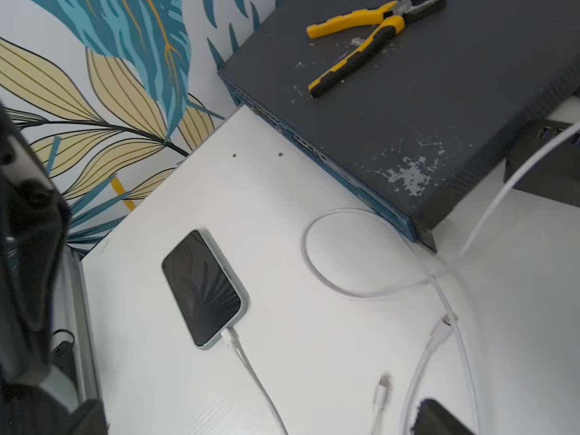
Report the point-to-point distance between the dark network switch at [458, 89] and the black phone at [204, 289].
330 mm
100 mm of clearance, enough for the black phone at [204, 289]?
yes
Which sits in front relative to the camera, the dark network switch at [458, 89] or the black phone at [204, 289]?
the dark network switch
